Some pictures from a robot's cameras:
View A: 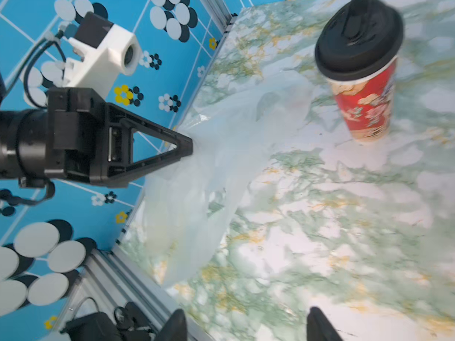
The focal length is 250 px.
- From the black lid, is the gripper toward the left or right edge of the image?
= left
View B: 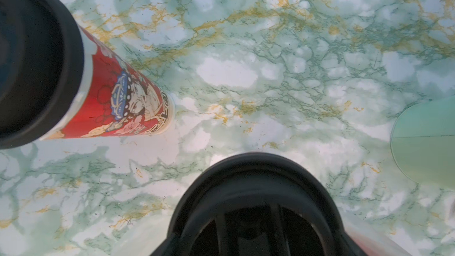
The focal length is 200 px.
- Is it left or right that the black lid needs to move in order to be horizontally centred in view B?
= right
